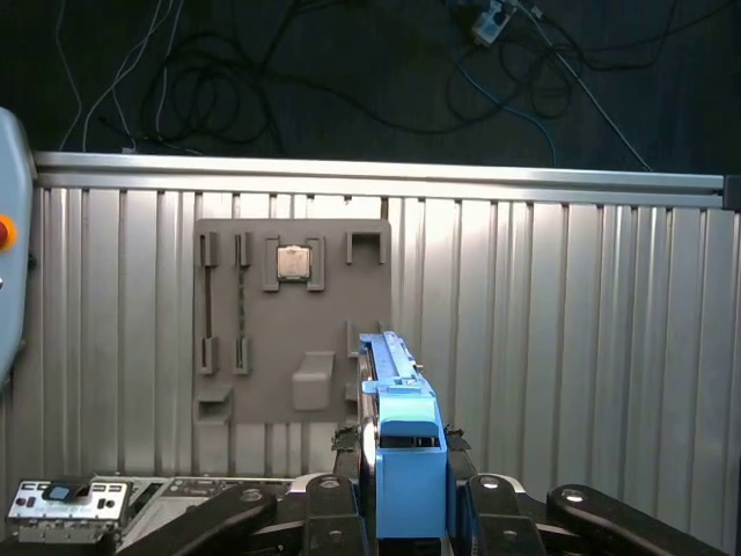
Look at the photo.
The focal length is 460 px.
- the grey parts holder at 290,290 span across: 20.4 centimetres
